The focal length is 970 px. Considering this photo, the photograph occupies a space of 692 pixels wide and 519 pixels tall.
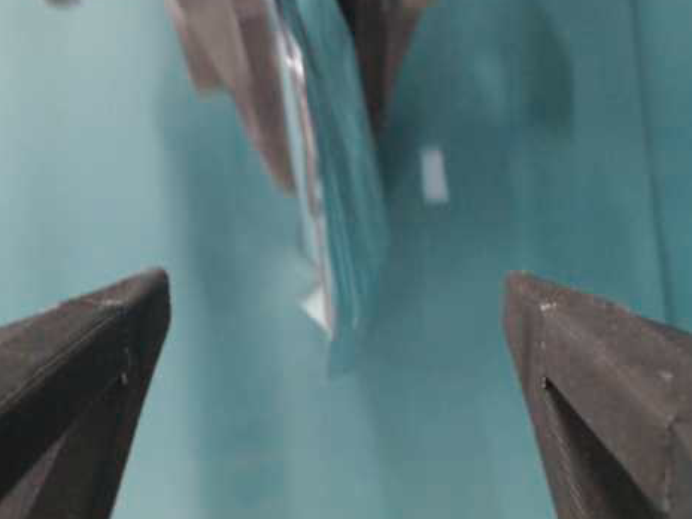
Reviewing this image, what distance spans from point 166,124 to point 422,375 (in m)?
0.14

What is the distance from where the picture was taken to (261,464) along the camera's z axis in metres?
0.36

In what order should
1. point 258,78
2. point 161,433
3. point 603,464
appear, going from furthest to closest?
1. point 161,433
2. point 258,78
3. point 603,464

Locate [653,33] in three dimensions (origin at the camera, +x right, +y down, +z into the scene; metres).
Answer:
(0.123, -0.090, 0.387)

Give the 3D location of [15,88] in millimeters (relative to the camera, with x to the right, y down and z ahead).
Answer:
(-125, -65, 367)

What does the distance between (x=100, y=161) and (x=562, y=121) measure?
180 mm

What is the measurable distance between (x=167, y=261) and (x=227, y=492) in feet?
0.29

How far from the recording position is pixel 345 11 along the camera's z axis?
0.981ft

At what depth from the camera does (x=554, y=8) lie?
0.38 m

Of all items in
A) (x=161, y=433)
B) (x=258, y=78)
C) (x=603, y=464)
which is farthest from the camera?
(x=161, y=433)

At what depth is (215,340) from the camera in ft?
1.21

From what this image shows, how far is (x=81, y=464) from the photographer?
0.414ft

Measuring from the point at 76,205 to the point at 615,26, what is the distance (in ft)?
0.73

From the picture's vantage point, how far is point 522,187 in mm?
379

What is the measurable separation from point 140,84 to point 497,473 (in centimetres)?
20.2

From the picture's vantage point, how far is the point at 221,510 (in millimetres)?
363

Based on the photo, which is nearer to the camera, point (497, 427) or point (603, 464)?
point (603, 464)

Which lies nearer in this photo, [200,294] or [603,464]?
[603,464]

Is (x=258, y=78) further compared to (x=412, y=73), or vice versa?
(x=412, y=73)

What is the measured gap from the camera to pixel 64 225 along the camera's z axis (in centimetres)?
36.6

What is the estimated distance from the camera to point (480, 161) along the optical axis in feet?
1.24

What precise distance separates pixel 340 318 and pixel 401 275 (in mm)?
162

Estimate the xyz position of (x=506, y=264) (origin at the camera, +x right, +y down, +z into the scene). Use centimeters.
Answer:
(6.2, 0.2, 37.7)
